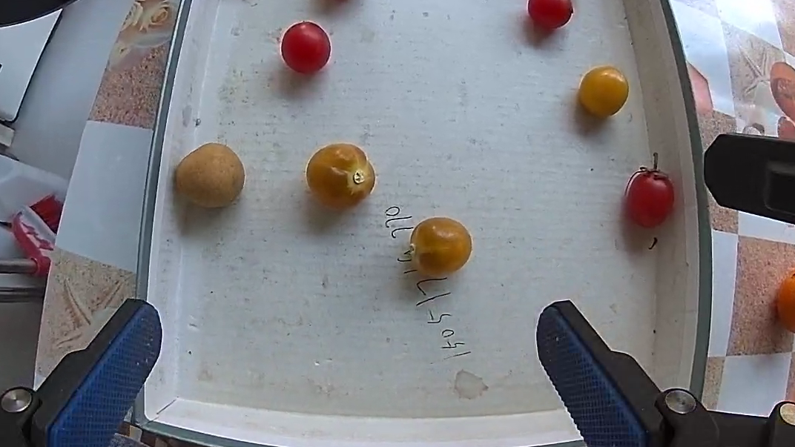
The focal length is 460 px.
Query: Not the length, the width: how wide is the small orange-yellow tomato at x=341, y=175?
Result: 2.3 centimeters
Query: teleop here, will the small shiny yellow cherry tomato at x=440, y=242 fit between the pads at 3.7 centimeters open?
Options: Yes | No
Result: Yes
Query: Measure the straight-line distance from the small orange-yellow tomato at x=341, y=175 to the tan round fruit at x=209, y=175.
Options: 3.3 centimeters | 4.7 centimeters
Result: 4.7 centimeters
